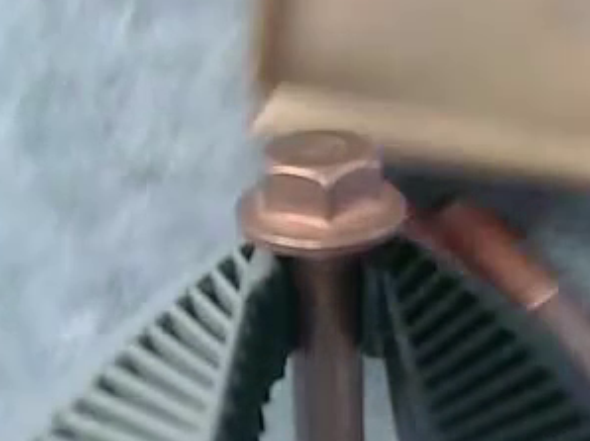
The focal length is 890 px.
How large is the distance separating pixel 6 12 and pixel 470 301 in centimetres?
12.8

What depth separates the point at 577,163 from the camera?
0.519 ft

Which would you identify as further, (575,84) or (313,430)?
(575,84)

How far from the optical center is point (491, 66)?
0.626 feet

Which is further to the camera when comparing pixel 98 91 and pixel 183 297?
pixel 98 91

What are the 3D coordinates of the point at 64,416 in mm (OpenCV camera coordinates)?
(-23, 19, 95)

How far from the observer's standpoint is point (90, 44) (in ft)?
0.630

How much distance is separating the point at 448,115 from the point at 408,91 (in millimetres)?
10

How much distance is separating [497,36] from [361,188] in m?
0.090

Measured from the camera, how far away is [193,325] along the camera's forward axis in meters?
0.106

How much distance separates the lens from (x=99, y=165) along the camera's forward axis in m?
0.191

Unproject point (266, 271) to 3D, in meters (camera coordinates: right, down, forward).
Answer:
(-0.004, 0.006, 0.115)

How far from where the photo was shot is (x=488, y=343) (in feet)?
0.336

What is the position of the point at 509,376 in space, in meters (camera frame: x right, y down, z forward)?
(0.023, 0.017, 0.097)

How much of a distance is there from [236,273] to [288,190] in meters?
0.013

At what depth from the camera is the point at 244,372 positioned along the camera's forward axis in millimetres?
102

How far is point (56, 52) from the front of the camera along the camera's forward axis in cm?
19.2

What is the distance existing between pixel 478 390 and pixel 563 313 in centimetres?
9.1

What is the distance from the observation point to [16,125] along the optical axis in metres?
0.191

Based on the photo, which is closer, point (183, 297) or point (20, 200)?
point (183, 297)

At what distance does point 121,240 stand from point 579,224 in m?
0.096
